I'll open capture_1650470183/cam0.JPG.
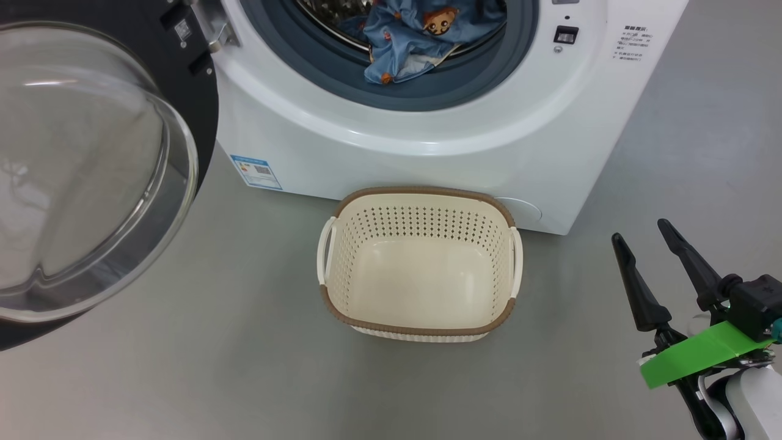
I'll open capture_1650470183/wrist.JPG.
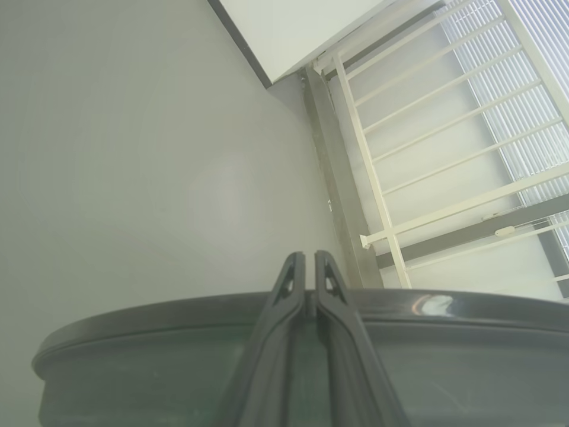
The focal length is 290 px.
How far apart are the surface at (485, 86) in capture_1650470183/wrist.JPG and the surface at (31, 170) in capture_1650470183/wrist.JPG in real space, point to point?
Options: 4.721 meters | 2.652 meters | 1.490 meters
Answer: 1.490 meters
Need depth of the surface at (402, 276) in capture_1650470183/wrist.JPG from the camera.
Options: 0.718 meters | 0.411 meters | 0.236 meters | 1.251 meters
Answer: 1.251 meters
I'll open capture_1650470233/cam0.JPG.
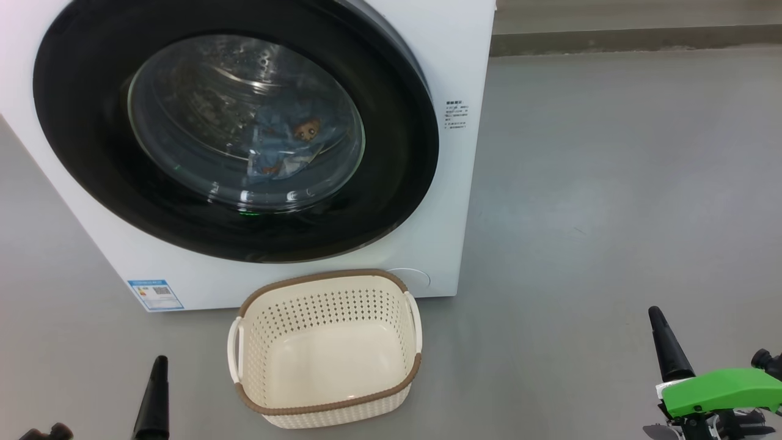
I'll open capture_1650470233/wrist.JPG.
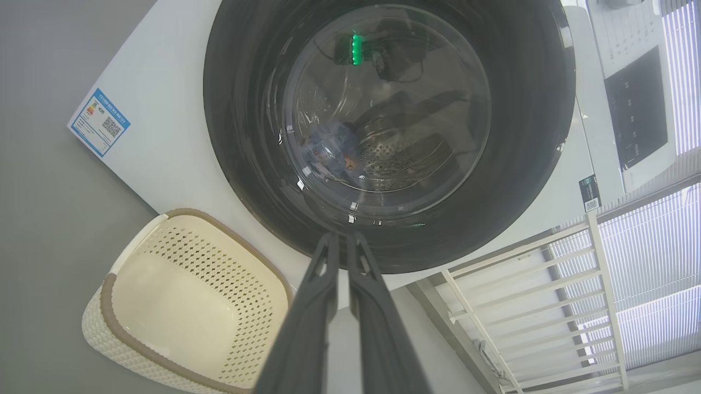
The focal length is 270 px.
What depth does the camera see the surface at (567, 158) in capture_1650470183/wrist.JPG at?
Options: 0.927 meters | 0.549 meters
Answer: 0.927 meters
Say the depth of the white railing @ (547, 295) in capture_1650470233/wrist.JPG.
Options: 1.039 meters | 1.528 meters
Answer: 1.528 meters
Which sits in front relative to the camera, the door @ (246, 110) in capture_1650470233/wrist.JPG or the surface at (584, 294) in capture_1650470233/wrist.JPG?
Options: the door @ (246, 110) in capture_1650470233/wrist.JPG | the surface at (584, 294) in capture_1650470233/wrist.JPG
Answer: the door @ (246, 110) in capture_1650470233/wrist.JPG
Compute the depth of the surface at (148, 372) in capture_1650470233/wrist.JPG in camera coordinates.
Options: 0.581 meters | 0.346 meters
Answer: 0.346 meters
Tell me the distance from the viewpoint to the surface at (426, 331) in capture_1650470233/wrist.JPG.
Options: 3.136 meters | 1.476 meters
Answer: 1.476 meters
